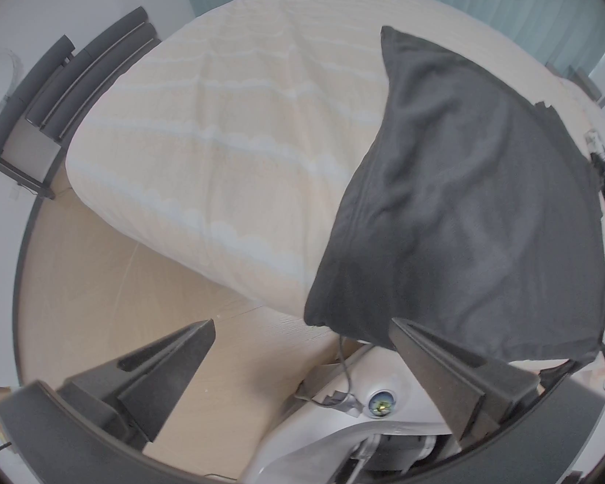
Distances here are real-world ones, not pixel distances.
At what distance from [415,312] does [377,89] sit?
216mm

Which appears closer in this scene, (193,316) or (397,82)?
(397,82)

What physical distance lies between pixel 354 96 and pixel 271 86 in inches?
3.44

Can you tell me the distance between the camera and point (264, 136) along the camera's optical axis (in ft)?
0.479

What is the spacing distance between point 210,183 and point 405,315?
0.175 m

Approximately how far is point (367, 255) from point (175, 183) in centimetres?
16.5

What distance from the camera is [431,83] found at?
0.154m

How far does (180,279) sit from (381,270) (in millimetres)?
638

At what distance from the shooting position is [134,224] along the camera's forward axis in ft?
0.528

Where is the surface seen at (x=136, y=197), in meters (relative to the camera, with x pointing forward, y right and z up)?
(0.148, -0.164, 0.042)

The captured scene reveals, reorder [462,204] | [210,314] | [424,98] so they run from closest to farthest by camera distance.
[462,204] → [424,98] → [210,314]

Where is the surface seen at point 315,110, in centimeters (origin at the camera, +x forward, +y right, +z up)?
(15.1, 1.2, 12.0)

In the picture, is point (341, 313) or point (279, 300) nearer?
point (341, 313)

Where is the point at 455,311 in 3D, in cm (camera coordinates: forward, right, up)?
(11.1, 10.9, -5.1)

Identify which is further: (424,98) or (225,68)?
(225,68)

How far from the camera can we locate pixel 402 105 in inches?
5.74

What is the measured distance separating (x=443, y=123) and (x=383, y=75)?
0.092 meters

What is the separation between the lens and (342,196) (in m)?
0.132

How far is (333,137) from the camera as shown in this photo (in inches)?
5.67

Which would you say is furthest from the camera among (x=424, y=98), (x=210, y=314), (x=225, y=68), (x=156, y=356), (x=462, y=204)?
(x=210, y=314)

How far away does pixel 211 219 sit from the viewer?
0.137 metres

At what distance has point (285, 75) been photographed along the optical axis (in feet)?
0.542

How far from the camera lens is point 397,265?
0.377 feet
